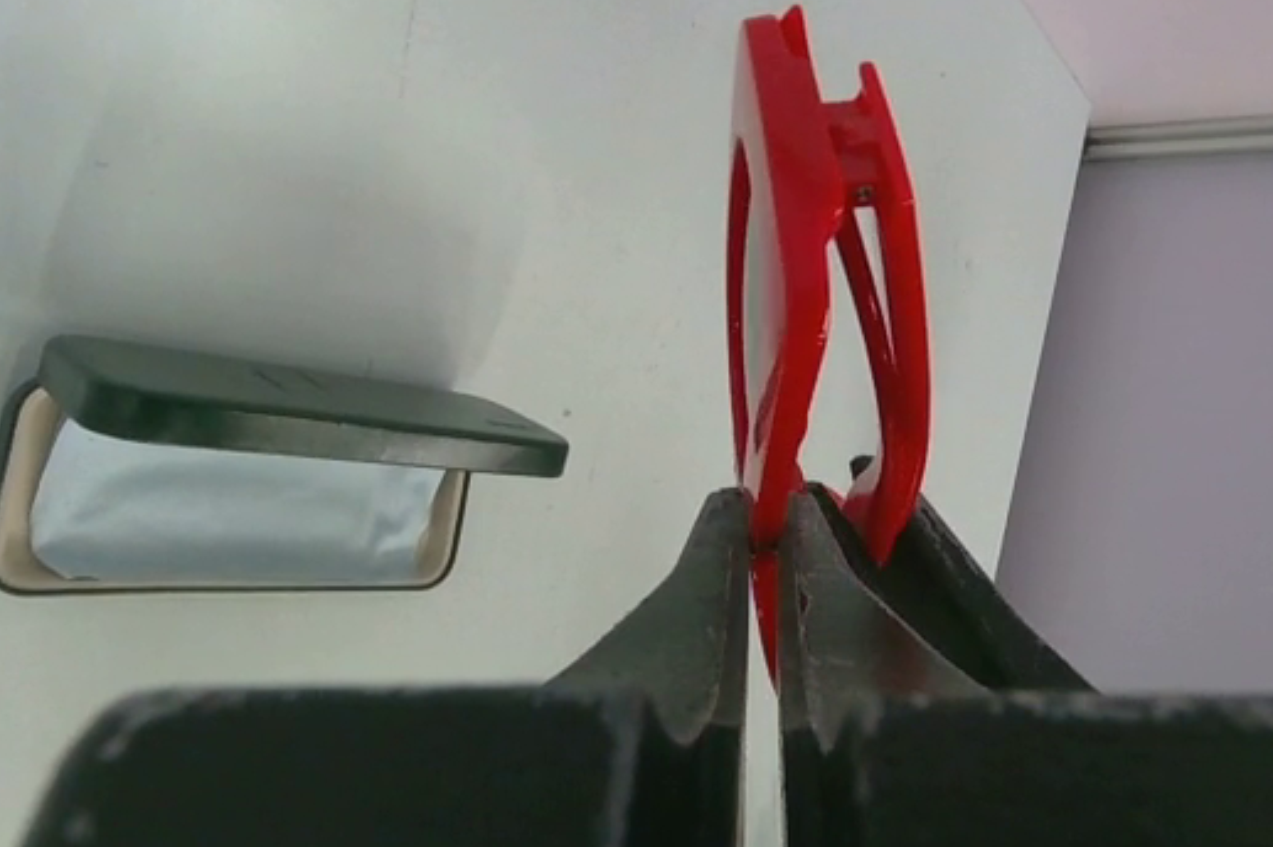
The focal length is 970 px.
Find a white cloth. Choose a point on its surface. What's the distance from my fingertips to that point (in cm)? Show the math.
Where the fingertips would meet: at (764, 496), depth ≈ 14.9 cm
White cloth: at (124, 510), depth ≈ 31.9 cm
Ahead = object depth − fingertip depth = 31.9 − 14.9 = 17.0 cm
Right of the fingertips ≈ -21.6 cm
Down from the fingertips ≈ 2.5 cm
Distance = √(ahead² + right² + down²) = √(17.0² + (-21.6)² + 2.5²) = 27.6 cm
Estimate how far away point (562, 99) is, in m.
0.447
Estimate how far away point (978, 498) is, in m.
0.855
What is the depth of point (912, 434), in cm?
12.8
